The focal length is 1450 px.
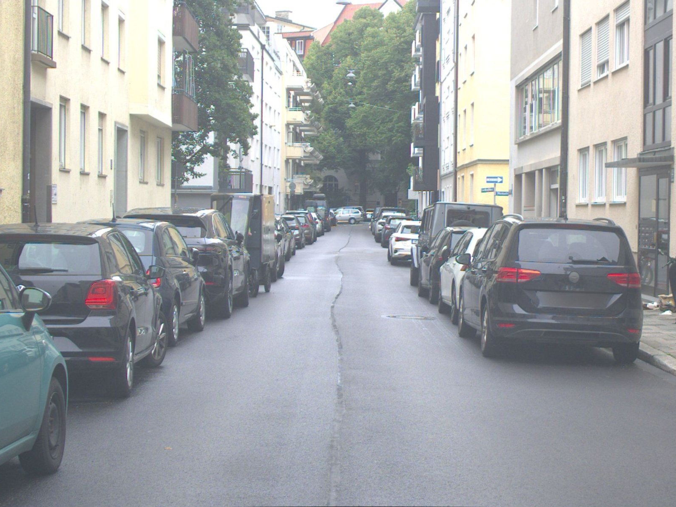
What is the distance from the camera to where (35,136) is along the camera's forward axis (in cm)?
2652

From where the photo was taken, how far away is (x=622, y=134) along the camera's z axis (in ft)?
101

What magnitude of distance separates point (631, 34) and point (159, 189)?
17574mm

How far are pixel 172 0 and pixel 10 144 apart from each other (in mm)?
18405

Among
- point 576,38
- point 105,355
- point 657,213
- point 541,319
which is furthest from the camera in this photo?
point 576,38

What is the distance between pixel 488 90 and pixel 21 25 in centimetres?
4188

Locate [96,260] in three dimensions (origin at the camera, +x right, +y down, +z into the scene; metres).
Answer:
(-1.94, 0.06, 11.69)

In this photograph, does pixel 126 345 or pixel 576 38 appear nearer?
pixel 126 345

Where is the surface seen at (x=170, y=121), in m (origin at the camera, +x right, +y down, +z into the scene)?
(-5.01, -3.95, 43.44)

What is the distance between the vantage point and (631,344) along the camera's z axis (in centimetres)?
1585

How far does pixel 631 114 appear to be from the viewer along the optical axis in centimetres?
2989

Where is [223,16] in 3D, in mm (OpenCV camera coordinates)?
(-4167, -8578, 52714)

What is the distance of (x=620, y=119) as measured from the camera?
31.1 meters

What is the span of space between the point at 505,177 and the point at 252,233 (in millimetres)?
35500

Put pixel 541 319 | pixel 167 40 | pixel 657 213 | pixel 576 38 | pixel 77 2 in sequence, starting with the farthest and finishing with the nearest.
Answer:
pixel 167 40 → pixel 576 38 → pixel 77 2 → pixel 657 213 → pixel 541 319

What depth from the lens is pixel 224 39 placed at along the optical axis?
52079 millimetres

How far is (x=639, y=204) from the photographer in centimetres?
2904

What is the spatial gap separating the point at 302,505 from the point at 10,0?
18594 millimetres

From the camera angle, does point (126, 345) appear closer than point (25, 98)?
Yes

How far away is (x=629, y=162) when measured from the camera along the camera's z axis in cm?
3067

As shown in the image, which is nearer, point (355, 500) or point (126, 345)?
point (355, 500)

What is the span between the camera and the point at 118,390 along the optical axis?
11801 mm

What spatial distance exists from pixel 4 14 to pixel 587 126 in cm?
1647
